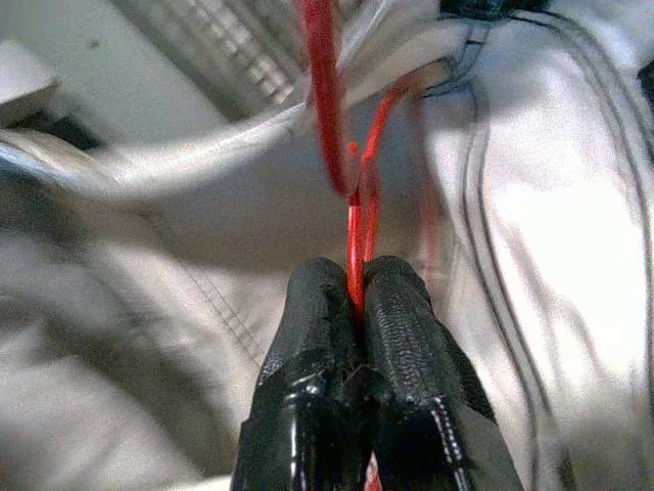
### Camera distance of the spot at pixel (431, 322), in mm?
69

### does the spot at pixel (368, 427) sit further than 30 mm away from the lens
Yep.

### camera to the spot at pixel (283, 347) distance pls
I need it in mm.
67

